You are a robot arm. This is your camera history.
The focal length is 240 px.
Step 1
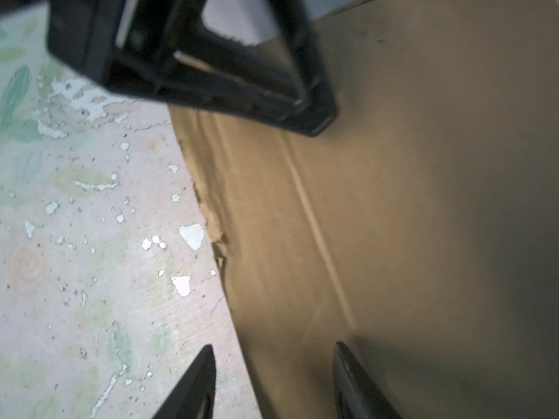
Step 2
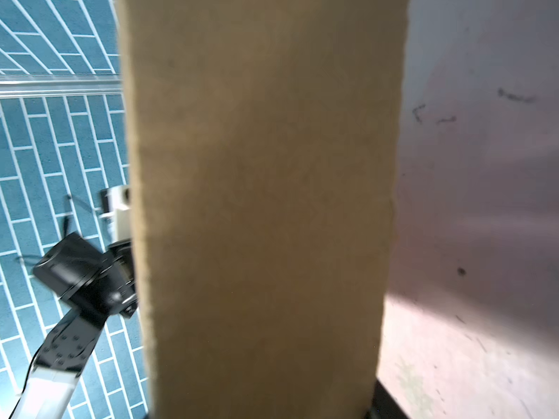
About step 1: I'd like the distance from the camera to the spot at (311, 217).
11.4 cm.

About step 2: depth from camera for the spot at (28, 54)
45.6 cm.

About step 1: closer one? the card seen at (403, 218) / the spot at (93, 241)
The card seen at (403, 218).

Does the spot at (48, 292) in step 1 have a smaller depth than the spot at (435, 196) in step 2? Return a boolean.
False

